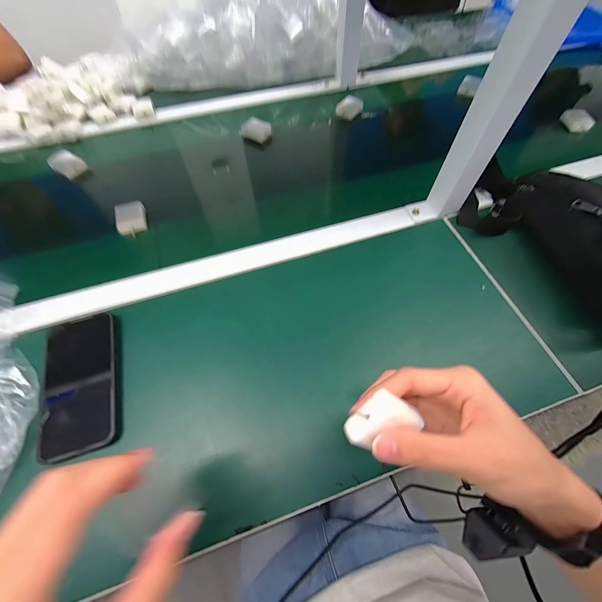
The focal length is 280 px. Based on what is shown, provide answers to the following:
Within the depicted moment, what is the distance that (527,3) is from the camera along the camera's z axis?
0.254 meters

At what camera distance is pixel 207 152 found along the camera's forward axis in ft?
5.025

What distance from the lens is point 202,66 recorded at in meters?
0.623

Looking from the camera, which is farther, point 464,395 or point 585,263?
point 585,263

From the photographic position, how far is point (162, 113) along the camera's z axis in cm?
63.2

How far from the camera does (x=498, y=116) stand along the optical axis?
320 millimetres

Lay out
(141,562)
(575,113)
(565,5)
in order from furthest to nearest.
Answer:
(575,113) > (565,5) > (141,562)

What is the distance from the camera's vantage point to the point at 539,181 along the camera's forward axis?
1.412ft

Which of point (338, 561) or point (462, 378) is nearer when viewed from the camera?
point (462, 378)

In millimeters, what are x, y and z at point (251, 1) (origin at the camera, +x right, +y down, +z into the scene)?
(-98, -609, 573)

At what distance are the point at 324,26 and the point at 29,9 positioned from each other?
105.8 centimetres

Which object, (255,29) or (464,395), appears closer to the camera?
(464,395)

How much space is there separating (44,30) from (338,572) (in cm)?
172.3

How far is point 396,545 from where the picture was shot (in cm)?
40.2

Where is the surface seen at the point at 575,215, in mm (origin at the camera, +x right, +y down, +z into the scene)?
(389, -121, 381)

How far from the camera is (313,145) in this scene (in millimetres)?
840

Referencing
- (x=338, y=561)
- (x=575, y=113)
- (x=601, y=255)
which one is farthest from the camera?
(x=575, y=113)

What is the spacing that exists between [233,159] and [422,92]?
975 mm

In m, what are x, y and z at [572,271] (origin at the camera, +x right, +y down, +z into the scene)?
(0.379, -0.041, 0.374)

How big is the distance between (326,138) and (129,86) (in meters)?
0.501

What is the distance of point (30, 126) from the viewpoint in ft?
1.914

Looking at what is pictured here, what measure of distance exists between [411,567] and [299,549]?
0.532 feet

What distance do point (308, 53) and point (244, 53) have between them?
142 millimetres
